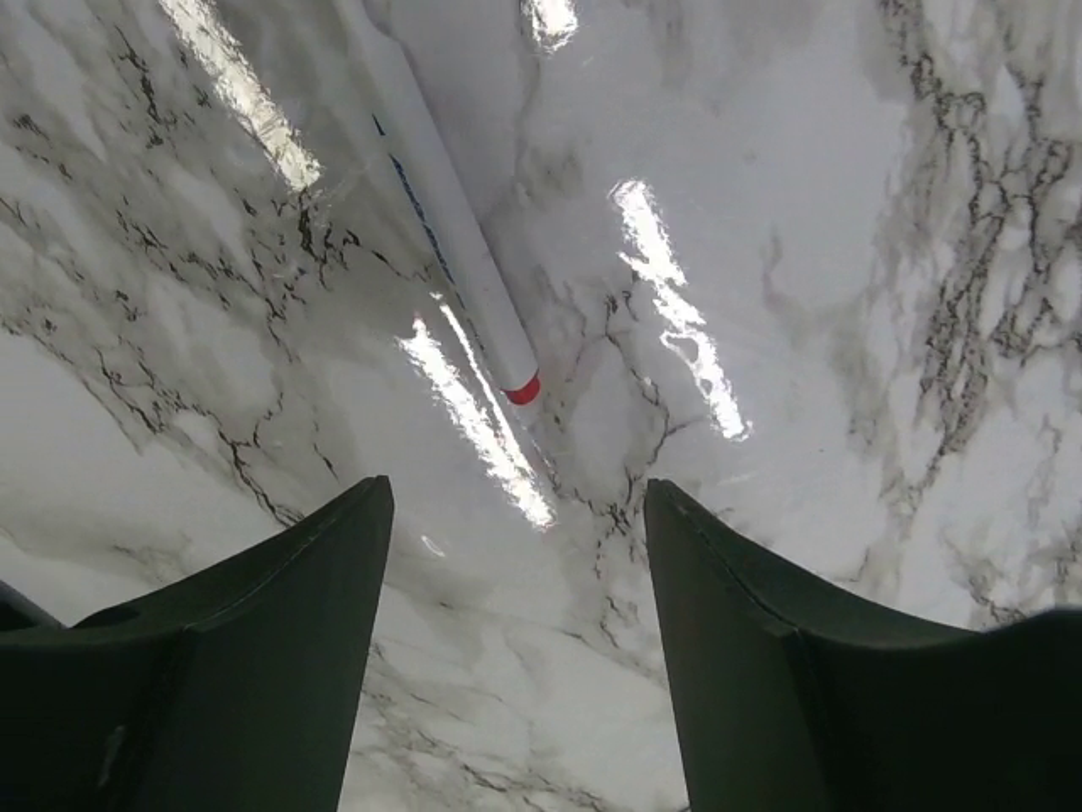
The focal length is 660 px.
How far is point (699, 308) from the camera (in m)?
0.186
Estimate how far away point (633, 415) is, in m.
0.203
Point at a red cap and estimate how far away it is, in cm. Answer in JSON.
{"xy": [524, 396], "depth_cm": 19.5}
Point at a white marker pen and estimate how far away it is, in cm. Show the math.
Position in the image: (403, 119)
Endpoints: (414, 209), (462, 188)
Span in pixels = sqrt((462 - 414)^2 + (209 - 188)^2) = 52 px
True span: about 1.3 cm
Distance = focal length * true span / span in pixels = 660 * 1.3 / 52 = 16.5 cm
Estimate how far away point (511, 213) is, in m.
0.167
